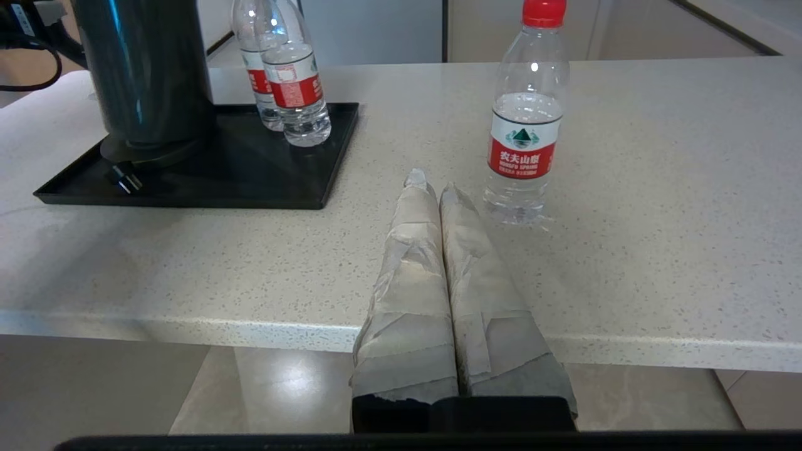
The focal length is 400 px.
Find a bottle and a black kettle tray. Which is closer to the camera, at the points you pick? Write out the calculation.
Bottle: at (533, 69), depth ≈ 31.9 cm
Black kettle tray: at (252, 173), depth ≈ 50.4 cm
Compare the depths: 31.9 < 50.4
Closer: bottle
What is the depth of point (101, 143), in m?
0.55
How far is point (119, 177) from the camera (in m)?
0.48
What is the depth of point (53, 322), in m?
0.36
